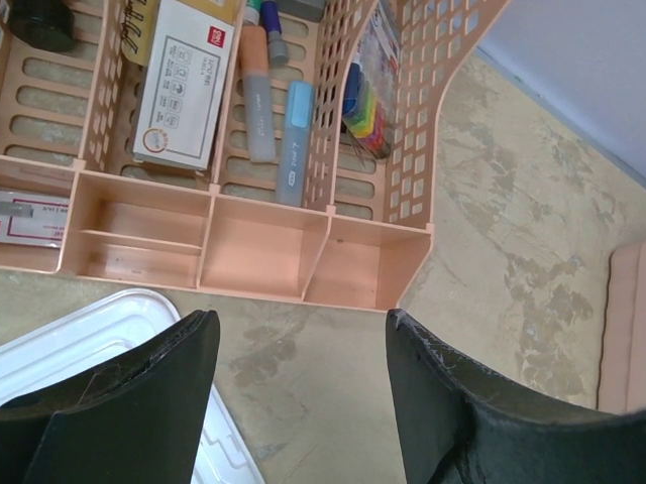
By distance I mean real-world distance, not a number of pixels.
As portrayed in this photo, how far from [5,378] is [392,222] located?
0.315m

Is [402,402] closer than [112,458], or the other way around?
[112,458]

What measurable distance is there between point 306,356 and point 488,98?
0.336 m

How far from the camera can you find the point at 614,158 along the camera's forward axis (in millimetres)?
524

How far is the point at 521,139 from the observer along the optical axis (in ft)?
1.577

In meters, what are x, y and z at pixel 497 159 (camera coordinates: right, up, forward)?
(0.187, 0.088, 0.466)

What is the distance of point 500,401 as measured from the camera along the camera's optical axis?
0.235ft

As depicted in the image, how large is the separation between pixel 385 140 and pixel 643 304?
30.9 centimetres

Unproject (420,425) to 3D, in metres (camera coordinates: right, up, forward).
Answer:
(0.022, -0.042, 0.098)

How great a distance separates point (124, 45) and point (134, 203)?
117 millimetres

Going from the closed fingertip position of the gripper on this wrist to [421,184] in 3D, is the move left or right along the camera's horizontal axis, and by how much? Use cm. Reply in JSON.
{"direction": "right", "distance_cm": 8.6}

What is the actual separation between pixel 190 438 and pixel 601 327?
1.665 feet

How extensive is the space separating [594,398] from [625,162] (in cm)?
28.6

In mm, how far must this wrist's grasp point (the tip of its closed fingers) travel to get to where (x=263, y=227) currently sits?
207

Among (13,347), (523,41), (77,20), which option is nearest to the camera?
(13,347)

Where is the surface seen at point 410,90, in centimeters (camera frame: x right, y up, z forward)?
(7.8, 13.6, 39.0)

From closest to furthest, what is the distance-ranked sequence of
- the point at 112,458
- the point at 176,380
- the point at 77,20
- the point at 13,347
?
1. the point at 112,458
2. the point at 176,380
3. the point at 13,347
4. the point at 77,20

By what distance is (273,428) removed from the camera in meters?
0.357

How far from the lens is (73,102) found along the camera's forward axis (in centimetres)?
33.9

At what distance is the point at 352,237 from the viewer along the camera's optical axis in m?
0.372

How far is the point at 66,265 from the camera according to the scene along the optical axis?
0.846 feet

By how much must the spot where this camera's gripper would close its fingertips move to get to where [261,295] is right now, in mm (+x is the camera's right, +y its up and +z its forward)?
(-38, -14, 179)

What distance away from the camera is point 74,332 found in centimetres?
31.0

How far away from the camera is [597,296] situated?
48.6cm

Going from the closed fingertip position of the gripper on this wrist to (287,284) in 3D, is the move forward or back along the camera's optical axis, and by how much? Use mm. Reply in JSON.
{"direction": "forward", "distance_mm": 198}

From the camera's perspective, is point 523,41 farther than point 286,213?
Yes

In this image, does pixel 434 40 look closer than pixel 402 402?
No
